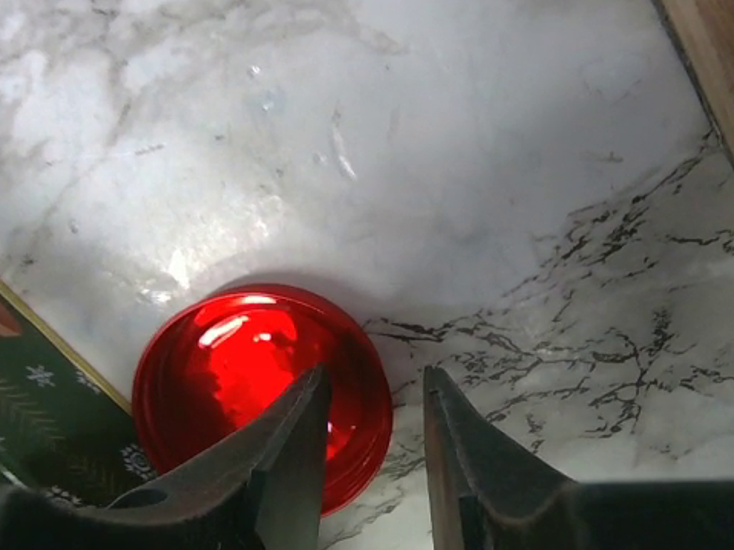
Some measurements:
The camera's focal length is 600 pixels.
[request] Distance of the point at (576, 183) from the lens in millimetres? Roughly is fine. Leave out the unit.
[reply] 146
[request] Could you estimate how far the point at (275, 535) is from the camera in millimetres? Roughly is fine. Leave out the unit.
[reply] 87
[request] Is the camera more than 200 millimetres away from the point at (374, 95)? Answer yes or no.
[reply] No.
[request] What distance separates the point at (426, 209) from the camera in millimetres? Roughly is fine. Leave out the unit.
[reply] 150
[request] How far is the point at (11, 95) from the point at (451, 221) in millimetres? Roughly is fine. Leave out the unit.
[reply] 112
[request] Are the camera and the point at (81, 296) separated by more than 300 millimetres? Answer yes or no.
[reply] No.
